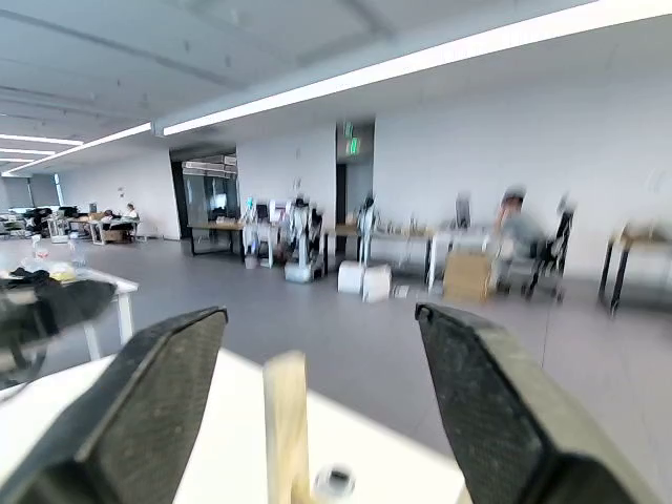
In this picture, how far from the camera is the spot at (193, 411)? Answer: 0.077 m
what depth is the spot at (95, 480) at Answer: 0.052 m
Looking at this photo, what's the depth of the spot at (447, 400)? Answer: 0.078 m
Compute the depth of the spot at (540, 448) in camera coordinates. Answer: 0.052 m
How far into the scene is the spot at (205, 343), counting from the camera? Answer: 0.084 m
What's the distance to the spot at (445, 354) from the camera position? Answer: 0.079 m
